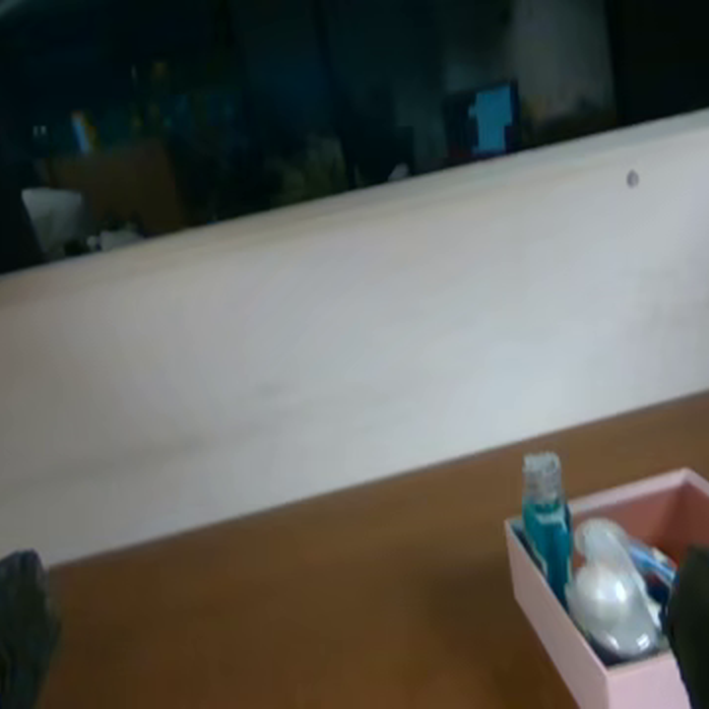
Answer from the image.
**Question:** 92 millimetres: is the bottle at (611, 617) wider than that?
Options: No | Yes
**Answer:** No

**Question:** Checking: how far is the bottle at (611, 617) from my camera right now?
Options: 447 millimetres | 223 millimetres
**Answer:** 447 millimetres

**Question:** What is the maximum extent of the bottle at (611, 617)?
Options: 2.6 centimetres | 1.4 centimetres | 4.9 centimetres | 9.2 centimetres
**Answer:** 9.2 centimetres

